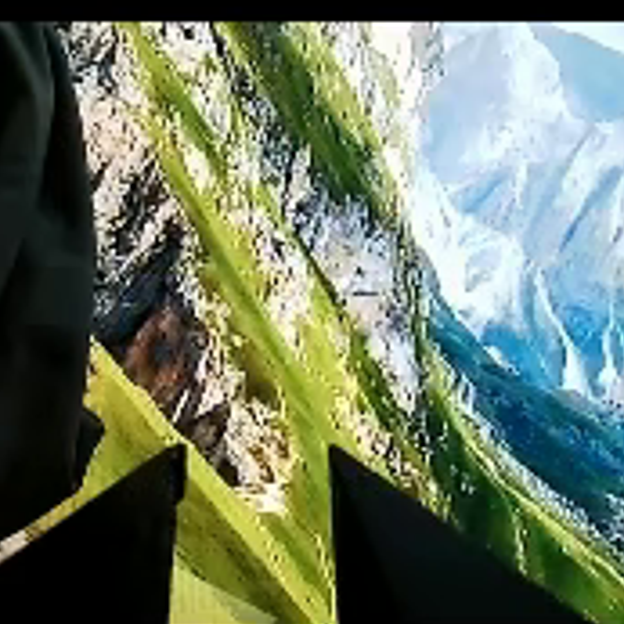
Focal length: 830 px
[request] Can you tell how far the spot at pixel (607, 229) is from the camera?
[reply] Maybe 0.478 meters.
[request] What's the distance from my viewpoint to the spot at pixel (550, 236)?
[reply] It's about 0.480 meters away.
[request] Estimate the camera's range to the spot at pixel (553, 138).
[reply] About 0.480 meters from the camera.
[request] Quick one: depth of the spot at pixel (330, 427)?
[reply] Roughly 0.500 meters from the viewpoint.
[request] How far does the spot at pixel (506, 412) lie from the point of view of this shot?
[reply] The camera is 0.485 meters from the spot at pixel (506, 412).
